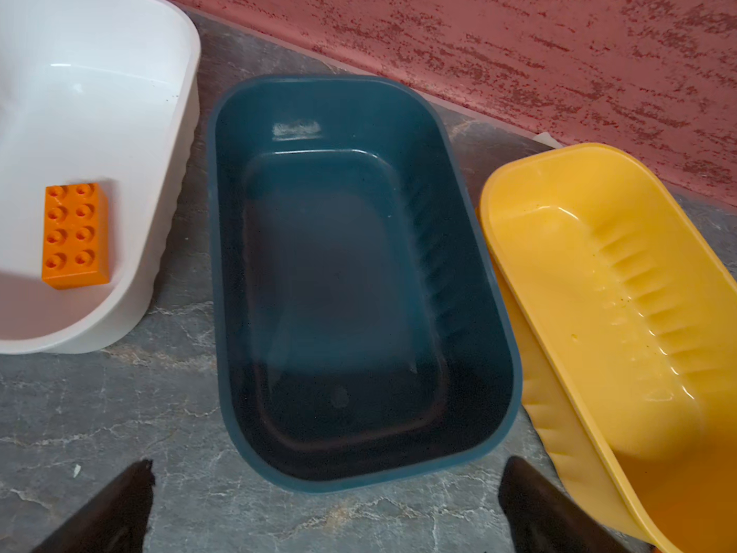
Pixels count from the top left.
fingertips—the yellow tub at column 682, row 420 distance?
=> approximately 32.6 cm
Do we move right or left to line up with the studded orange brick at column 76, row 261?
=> left
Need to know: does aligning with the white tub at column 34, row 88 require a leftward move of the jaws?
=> yes
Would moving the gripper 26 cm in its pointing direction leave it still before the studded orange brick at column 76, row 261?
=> no
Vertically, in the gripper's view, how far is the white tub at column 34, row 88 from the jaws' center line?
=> up: 8.7 cm
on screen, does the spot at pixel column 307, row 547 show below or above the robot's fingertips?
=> below
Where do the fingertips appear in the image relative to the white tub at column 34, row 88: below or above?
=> below
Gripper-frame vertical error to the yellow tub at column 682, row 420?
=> down: 12.4 cm
